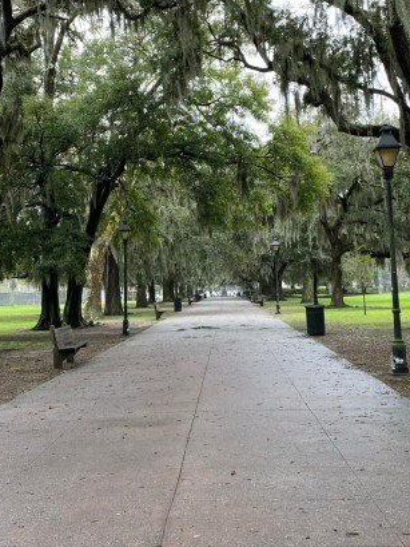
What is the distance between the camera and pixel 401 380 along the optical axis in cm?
1069

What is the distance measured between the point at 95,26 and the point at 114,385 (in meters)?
8.24

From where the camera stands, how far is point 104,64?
72.2ft

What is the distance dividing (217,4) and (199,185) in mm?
7547

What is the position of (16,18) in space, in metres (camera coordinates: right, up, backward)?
(-4.05, 5.48, -14.82)

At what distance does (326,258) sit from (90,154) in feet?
75.3

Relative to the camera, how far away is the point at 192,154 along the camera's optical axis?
21520 mm

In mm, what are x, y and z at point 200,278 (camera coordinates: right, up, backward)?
(-393, -410, -70917)

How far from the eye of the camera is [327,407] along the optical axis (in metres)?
8.47

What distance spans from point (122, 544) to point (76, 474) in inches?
65.6

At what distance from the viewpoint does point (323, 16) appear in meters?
16.0

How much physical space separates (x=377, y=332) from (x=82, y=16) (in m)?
12.2

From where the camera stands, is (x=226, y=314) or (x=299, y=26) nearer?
(x=299, y=26)

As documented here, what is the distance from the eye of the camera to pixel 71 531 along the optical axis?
443 centimetres

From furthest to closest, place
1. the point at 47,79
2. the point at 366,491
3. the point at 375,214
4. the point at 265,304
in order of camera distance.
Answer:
the point at 265,304, the point at 375,214, the point at 47,79, the point at 366,491

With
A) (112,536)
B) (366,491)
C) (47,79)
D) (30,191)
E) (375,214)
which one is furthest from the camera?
(375,214)

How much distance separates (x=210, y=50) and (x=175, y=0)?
17.9 ft

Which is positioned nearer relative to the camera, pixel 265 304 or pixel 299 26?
pixel 299 26

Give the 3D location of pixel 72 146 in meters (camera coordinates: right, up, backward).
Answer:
(-4.15, 4.01, -22.02)

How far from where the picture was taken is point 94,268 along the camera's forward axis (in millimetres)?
31414

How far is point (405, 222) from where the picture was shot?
114 feet

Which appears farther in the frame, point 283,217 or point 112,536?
point 283,217

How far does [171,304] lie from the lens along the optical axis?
58.0 m
